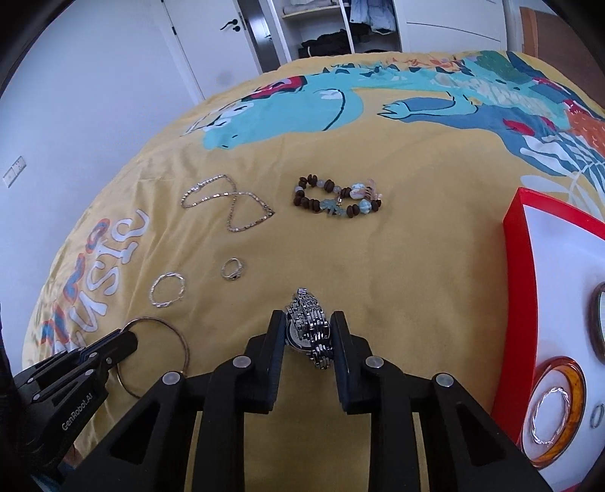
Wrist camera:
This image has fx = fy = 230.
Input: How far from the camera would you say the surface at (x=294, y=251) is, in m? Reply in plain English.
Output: Along the camera's viewing axis, the surface at (x=294, y=251) is 0.176 m out.
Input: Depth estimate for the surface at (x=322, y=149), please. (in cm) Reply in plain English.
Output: Measured from the camera, the surface at (x=322, y=149) is 24.5 cm away.
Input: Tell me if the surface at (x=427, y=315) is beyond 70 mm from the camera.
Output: yes
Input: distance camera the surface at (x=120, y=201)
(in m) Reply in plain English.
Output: The distance between the lens and the surface at (x=120, y=201) is 0.351 m.
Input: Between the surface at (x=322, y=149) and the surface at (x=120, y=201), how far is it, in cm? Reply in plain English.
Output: The surface at (x=120, y=201) and the surface at (x=322, y=149) sit about 41.4 cm from each other.
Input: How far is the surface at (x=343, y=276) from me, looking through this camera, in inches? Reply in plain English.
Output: The depth of the surface at (x=343, y=276) is 6.1 in.
